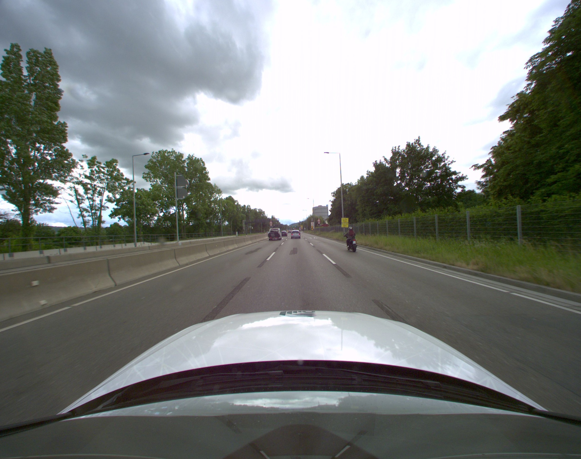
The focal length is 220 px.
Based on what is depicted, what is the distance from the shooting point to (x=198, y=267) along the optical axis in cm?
940

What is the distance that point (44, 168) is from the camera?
2144 cm

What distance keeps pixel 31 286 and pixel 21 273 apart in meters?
0.31

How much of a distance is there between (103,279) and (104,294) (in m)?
0.92

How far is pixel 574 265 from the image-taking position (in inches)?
223

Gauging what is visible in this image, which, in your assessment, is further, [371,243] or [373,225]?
[373,225]

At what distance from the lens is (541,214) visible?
777 centimetres

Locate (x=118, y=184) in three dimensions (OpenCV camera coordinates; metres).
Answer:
(-24.42, -5.95, 30.10)

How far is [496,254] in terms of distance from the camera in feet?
26.3

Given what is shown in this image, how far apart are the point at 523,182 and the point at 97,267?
22473mm

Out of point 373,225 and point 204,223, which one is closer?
point 373,225

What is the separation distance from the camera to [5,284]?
4044 millimetres

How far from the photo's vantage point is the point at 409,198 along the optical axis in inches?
1212

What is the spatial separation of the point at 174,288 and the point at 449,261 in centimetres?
942

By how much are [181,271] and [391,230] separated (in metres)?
20.4

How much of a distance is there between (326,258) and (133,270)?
8285 mm

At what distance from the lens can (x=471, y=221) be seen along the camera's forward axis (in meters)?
12.4

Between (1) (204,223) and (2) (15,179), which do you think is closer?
(2) (15,179)

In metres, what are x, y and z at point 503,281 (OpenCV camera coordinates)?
(5.60, 1.42, 5.84)

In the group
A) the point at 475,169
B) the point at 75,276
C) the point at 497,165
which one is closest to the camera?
the point at 75,276

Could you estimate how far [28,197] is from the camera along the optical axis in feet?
62.6

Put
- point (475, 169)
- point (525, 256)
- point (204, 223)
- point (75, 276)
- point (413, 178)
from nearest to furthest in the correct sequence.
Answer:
point (75, 276), point (525, 256), point (475, 169), point (413, 178), point (204, 223)

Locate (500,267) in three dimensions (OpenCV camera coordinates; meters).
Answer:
(6.07, 1.14, 6.41)
